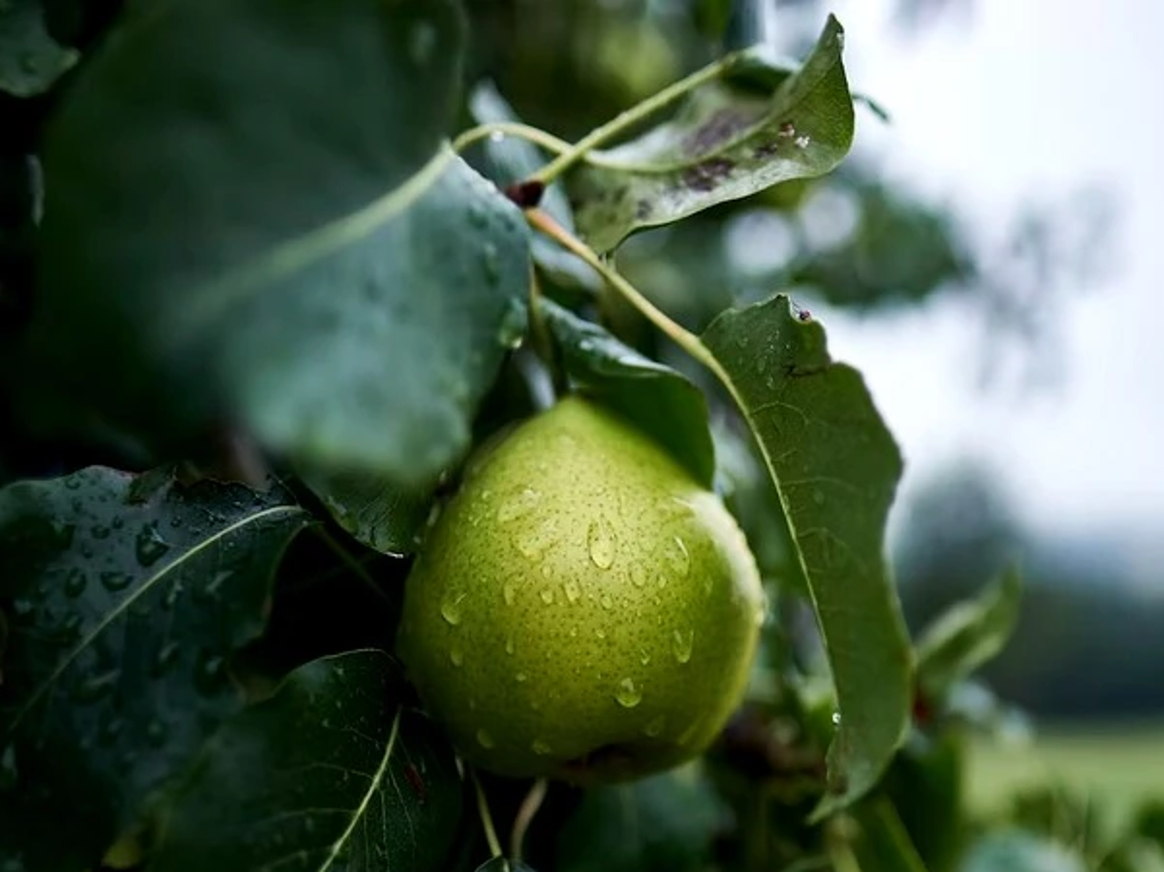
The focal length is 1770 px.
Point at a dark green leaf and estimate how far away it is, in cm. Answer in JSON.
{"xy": [831, 520], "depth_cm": 30.8}
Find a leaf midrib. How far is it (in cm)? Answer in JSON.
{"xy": [134, 597], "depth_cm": 29.3}
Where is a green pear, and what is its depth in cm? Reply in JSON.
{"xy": [580, 605], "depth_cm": 30.4}
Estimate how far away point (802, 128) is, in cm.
31.9
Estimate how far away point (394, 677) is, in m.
0.313
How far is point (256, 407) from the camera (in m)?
0.226
